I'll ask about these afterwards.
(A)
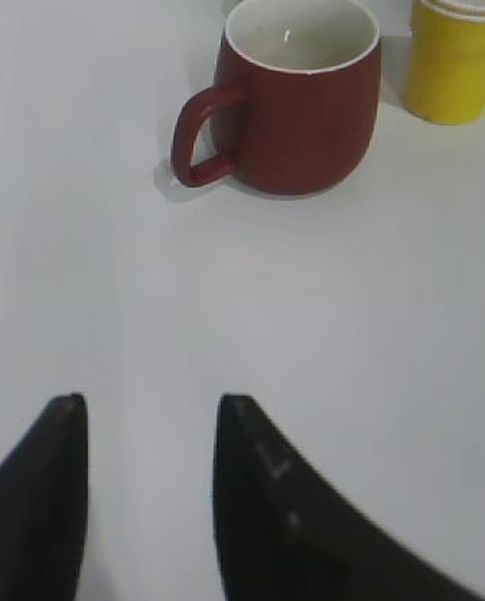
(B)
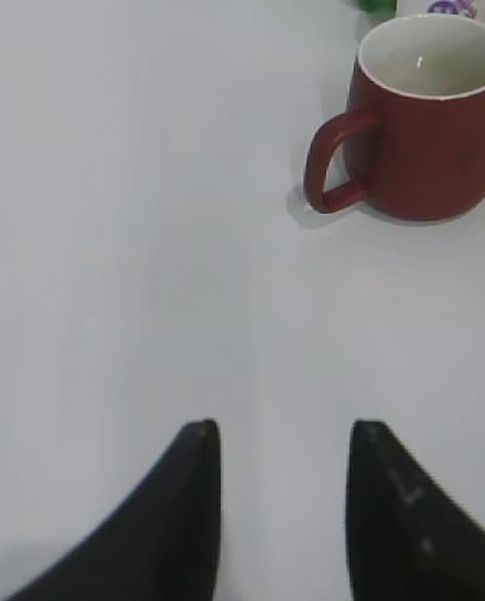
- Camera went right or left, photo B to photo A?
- right
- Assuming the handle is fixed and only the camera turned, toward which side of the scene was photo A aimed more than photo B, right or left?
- right
